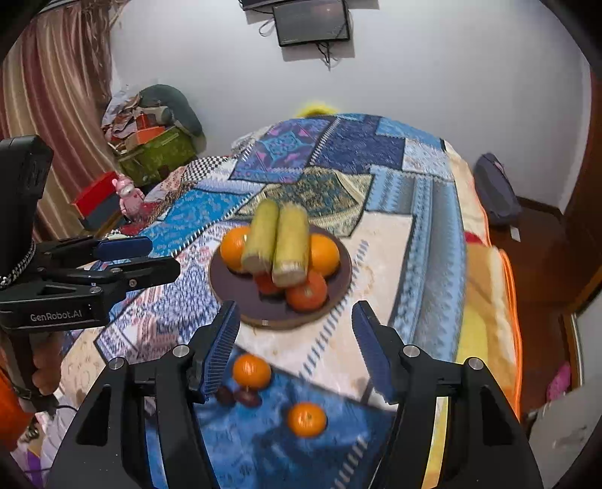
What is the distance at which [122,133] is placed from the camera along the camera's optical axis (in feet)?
3.931

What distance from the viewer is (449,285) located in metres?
0.230

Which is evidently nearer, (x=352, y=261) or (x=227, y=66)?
(x=352, y=261)

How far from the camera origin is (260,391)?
8.03 inches

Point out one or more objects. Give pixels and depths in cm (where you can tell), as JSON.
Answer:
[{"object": "dark round plate", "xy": [241, 297]}, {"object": "red box", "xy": [96, 196]}, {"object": "small tangerine", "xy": [251, 371], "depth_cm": 19.6}, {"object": "pink figurine", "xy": [130, 196], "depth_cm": 85.9}, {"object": "orange-yellow blanket", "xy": [489, 301], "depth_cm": 19.9}, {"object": "cloth-covered table", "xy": [414, 211], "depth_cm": 36.2}]

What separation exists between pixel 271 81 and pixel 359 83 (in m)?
0.535

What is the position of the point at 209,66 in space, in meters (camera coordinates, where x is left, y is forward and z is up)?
(0.570, 1.123, 1.230)

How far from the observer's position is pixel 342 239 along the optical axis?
36.0 centimetres

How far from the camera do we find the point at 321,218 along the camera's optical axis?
0.407 meters

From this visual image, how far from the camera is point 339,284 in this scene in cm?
29.0

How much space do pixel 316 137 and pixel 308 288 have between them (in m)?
0.454

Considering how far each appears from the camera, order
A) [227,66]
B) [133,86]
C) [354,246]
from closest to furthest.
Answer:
[354,246]
[227,66]
[133,86]

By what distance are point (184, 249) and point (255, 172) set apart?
0.288 metres

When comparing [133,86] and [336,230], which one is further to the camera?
[133,86]

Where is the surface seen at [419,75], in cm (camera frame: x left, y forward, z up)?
(-69.9, 88.0, 97.7)

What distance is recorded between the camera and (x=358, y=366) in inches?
8.41

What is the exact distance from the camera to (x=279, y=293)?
0.960 feet

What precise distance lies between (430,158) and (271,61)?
1187 mm
